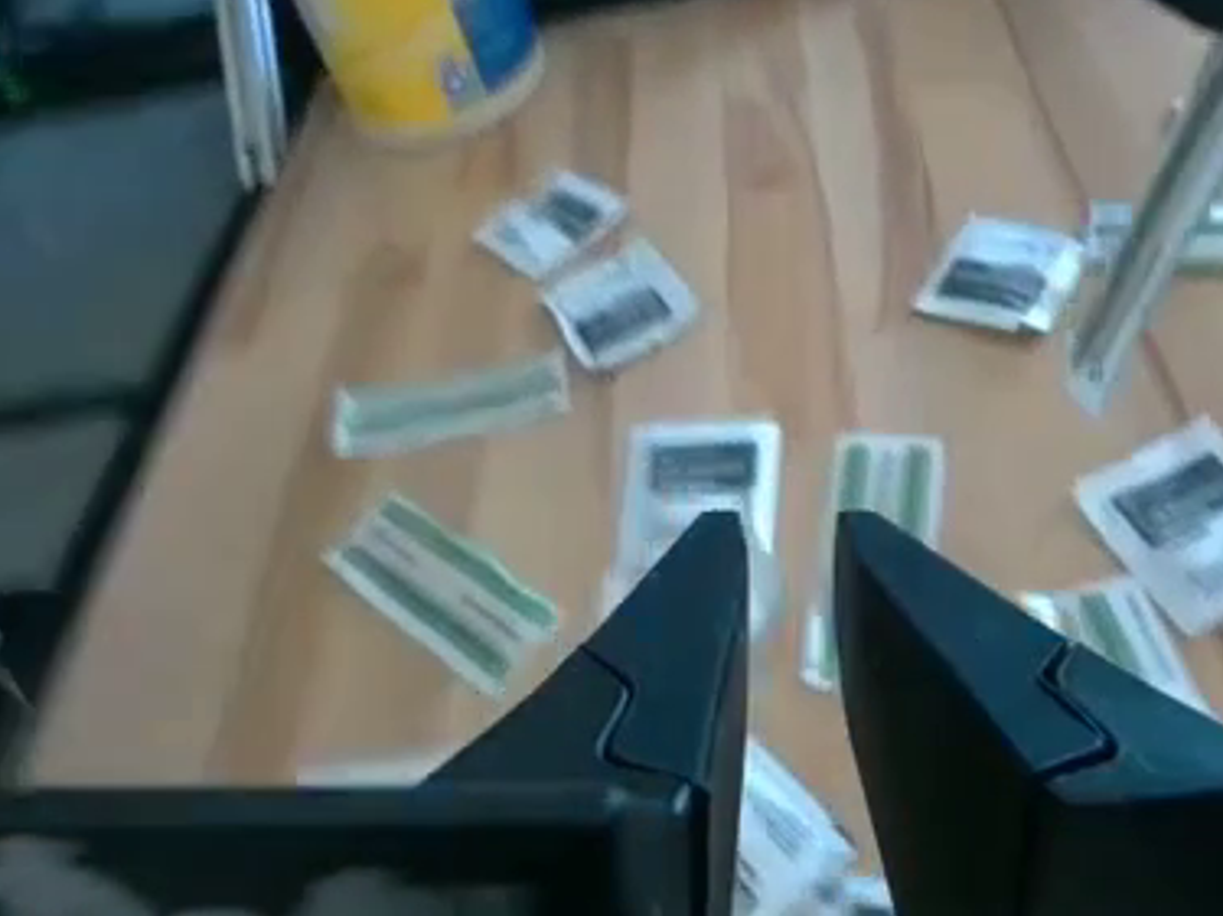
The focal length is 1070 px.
Horizontally in the image, the thin packet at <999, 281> is, relative to the green strip at <477, 568>, to the right.
The green-and-white strip at <406, 415> is the target; the vertical direction the green strip at <477, 568> needs to travel in the image is up.
Horizontal move in the image needed to bring the thin packet to the green-and-white strip at <406, 415>: left.
The answer for where the thin packet is vertically in the image relative to the green strip at <477, 568> is up.
